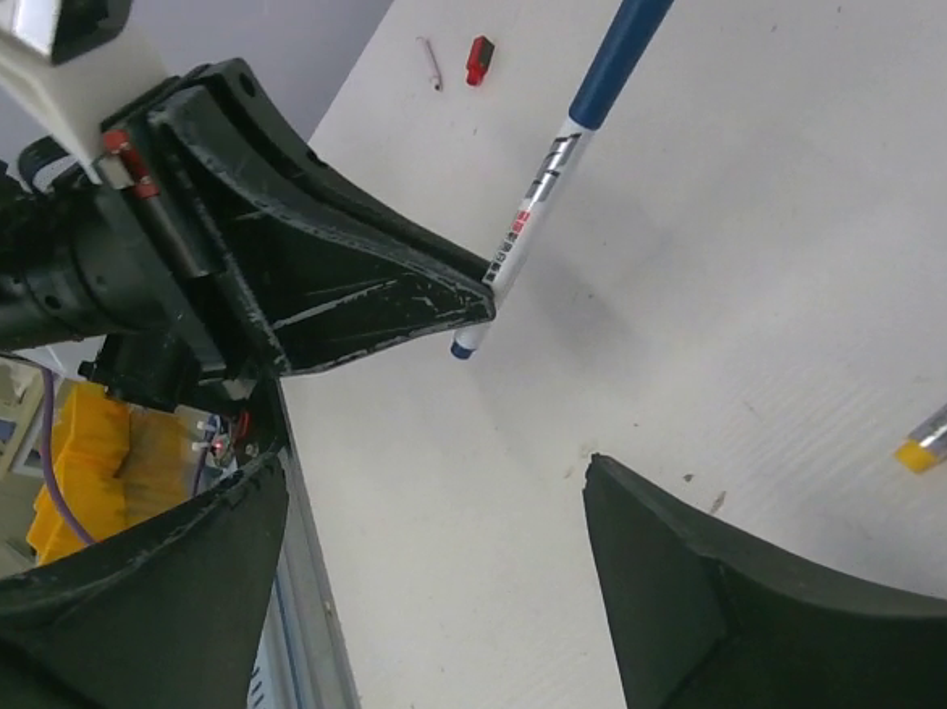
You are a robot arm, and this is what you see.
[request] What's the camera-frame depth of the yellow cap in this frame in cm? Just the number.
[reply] 19.4
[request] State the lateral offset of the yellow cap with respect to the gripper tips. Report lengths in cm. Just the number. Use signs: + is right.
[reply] 14.8
